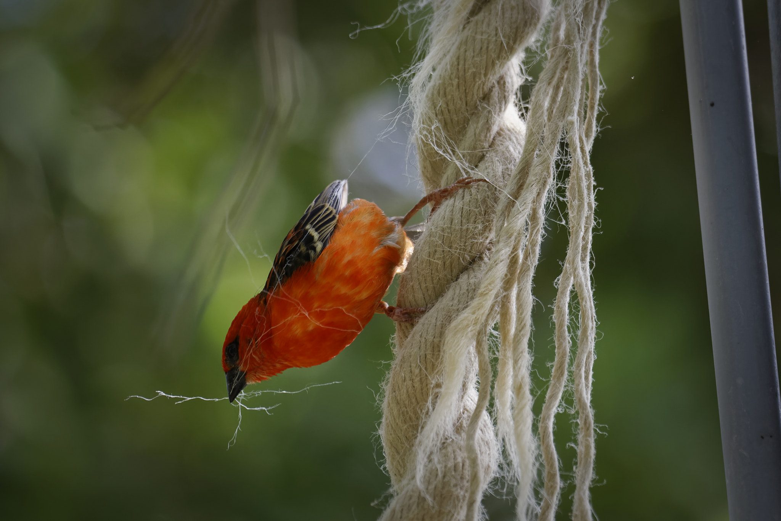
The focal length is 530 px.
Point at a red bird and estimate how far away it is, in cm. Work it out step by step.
Location: (323, 287)
Edge pixels: (227, 383), (466, 177)
Apparent size = √((466 − 227)² + (383 − 177)²) = 316 px
Actual size ≈ 9.8 cm
Distance = focal length × actual size ÷ apparent size = 530 × 9.8 ÷ 316 = 16.4 cm
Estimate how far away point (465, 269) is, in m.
0.124
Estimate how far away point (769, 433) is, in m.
0.103
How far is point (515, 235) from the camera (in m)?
0.107
